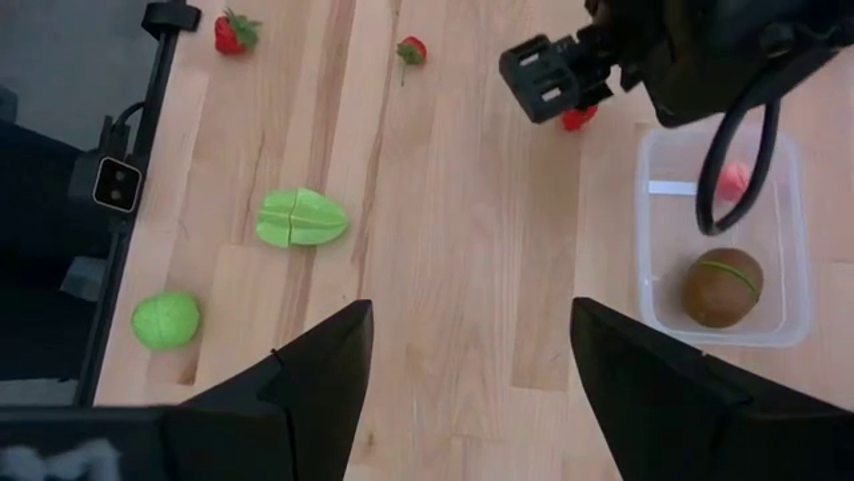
Should I advise someone starting from the strawberry seen at [235, 28] to search to the right in the image for the brown oval fruit seen at [722, 289]?

Yes

After a vertical flip (top swapped with bottom), which half of the image would the brown oval fruit seen at [722, 289] be in, right or left?

Right

Taking x to grow rightward, would the offset dx = x_centre - x_object for the strawberry seen at [235, 28] be negative or positive?

Positive

